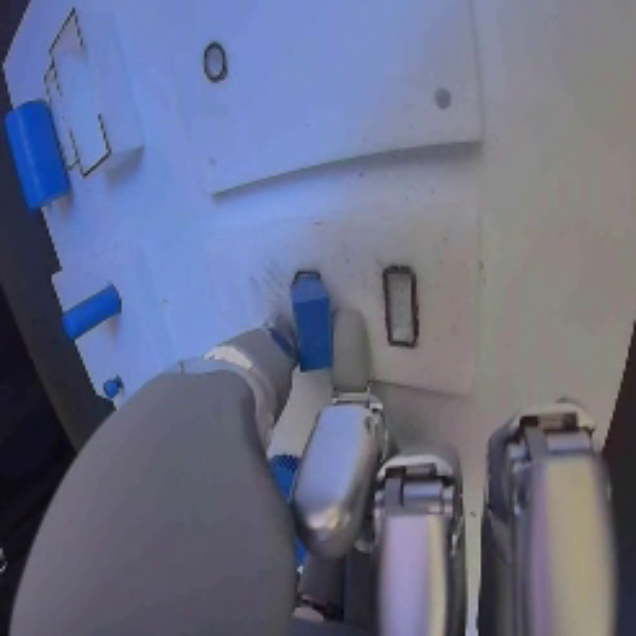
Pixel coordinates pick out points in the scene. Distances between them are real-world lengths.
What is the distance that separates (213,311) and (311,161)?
0.302 feet

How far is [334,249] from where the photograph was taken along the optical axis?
0.434 ft

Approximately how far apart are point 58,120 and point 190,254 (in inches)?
5.19

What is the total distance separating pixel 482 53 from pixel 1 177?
423 millimetres

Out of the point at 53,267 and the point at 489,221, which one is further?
the point at 53,267

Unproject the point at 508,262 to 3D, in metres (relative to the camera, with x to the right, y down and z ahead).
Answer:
(0.062, -0.017, 0.107)

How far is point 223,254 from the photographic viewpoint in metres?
0.163

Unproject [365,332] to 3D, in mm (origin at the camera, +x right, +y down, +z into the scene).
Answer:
(18, 4, 135)

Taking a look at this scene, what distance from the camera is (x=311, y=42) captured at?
10.6 cm

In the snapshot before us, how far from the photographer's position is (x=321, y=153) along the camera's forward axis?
0.391ft

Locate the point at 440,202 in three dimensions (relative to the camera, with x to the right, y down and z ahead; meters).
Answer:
(0.040, -0.031, 0.112)

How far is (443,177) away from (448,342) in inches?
1.78

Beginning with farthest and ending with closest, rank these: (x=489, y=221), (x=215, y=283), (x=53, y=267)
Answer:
(x=53, y=267)
(x=215, y=283)
(x=489, y=221)

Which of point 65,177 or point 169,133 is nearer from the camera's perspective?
point 169,133

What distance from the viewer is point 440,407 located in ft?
0.459

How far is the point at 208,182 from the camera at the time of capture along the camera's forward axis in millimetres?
148

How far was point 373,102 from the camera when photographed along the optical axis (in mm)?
105

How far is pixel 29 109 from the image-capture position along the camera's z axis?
0.583 feet

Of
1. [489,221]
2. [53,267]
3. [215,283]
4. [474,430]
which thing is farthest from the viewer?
[53,267]

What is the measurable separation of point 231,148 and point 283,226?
33 millimetres

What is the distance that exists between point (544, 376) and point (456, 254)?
0.048m

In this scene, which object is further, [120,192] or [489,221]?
[120,192]

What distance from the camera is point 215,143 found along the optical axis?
0.138 m
